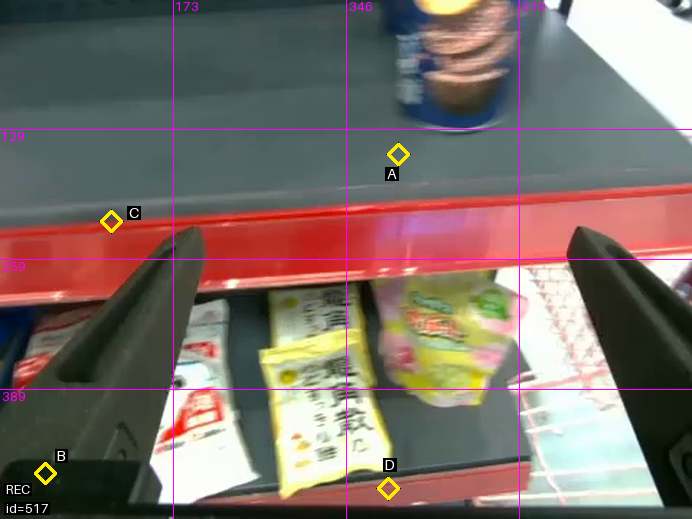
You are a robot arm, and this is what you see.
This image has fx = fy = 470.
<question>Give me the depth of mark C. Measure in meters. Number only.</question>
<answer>0.23</answer>
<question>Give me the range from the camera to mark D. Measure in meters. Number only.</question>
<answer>0.52</answer>
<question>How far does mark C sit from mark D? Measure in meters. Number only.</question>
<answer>0.43</answer>
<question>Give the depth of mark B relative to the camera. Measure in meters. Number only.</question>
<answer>0.06</answer>
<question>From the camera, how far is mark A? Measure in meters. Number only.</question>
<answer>0.26</answer>
